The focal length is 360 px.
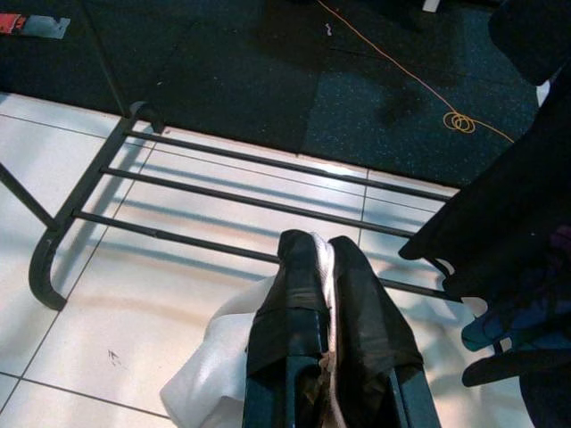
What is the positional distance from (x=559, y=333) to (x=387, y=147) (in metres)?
0.639

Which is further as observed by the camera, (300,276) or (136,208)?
(136,208)

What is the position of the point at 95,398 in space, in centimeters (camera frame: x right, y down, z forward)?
(-31.4, 31.4, 60.1)

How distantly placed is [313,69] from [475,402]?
93.4 centimetres

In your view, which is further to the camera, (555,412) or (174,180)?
(174,180)

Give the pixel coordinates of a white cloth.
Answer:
(219, 371)

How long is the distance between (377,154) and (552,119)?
1.961 ft

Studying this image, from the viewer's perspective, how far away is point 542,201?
37.1 cm

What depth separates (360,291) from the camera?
0.075 m

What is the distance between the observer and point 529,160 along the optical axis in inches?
14.37

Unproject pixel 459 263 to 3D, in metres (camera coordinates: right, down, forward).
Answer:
(0.247, 0.076, 0.506)

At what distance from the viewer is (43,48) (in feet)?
3.475

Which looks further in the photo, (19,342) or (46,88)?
(46,88)

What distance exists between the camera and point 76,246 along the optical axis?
0.742 m

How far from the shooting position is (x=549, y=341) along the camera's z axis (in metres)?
0.388

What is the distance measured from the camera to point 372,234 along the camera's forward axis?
812 millimetres

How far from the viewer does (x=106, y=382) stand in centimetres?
61.4

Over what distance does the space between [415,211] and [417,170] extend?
0.401ft
